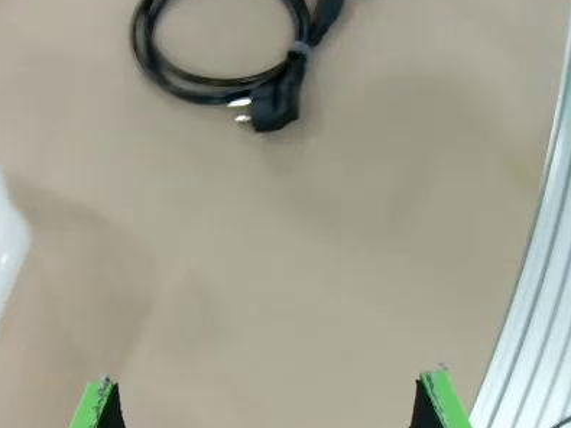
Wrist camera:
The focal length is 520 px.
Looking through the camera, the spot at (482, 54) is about 45.6 cm away.
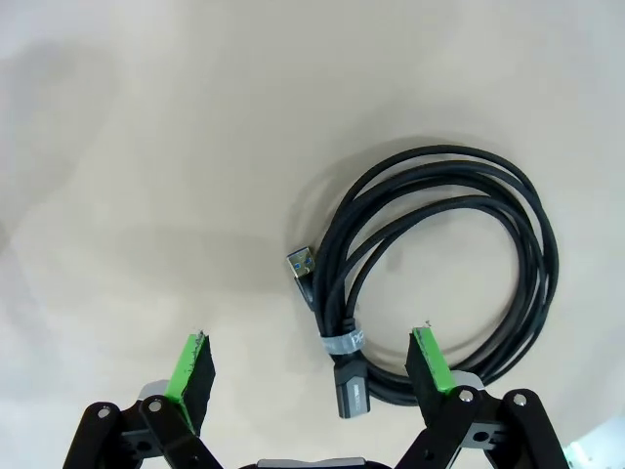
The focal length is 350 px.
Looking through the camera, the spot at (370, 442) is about 22.9 cm away.
